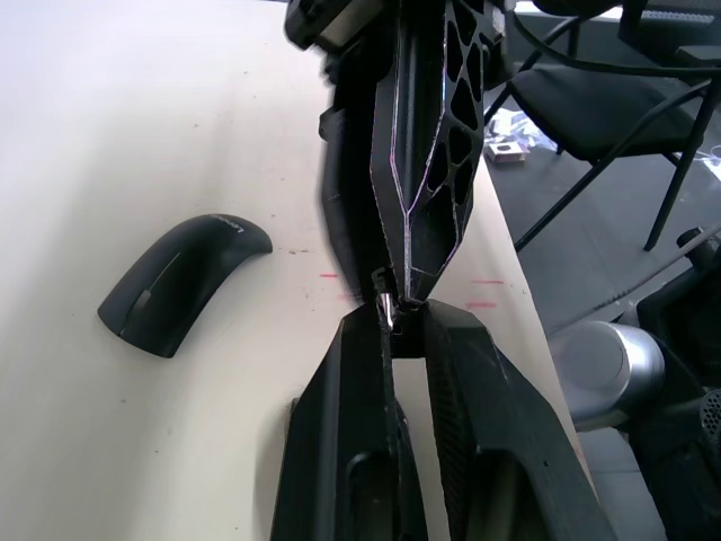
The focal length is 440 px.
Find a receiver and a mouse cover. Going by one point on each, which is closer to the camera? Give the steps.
Receiver: at (385, 308), depth ≈ 9.3 cm
Mouse cover: at (186, 283), depth ≈ 24.8 cm
Depths: 9.3 < 24.8
Closer to the camera: receiver
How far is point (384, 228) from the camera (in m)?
0.094
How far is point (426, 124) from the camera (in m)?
0.098
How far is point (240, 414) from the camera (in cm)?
22.4
